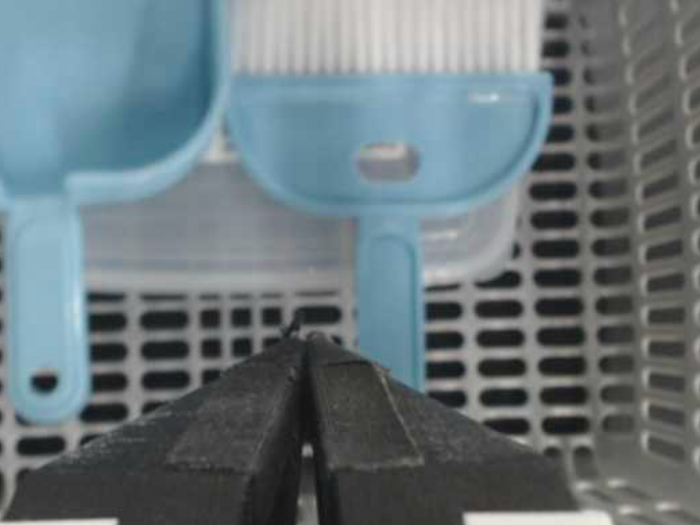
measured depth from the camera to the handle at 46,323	29.1cm
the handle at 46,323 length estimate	8.0cm
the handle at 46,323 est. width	2.5cm
